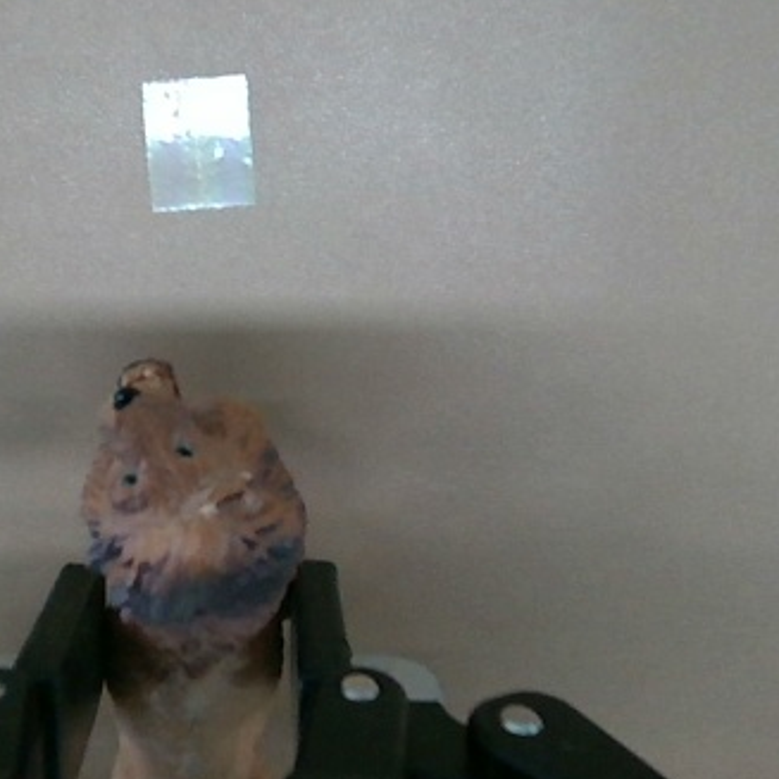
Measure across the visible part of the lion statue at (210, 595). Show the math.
Actual size ≈ 2.7 cm
Edges: (106, 595), (287, 595)
Size in pixels = 287 - 106 = 181 px
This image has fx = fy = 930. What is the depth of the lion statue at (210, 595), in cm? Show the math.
Depth = focal length × actual size / size in pixels = 930 × 2.7 / 181 = 13.9 cm
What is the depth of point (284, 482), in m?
0.143
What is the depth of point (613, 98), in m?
0.207
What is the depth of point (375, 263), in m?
0.209
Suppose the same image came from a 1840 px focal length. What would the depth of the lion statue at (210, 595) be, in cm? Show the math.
Depth = focal length × actual size / size in pixels = 1840 × 2.7 / 181 = 27.4 cm
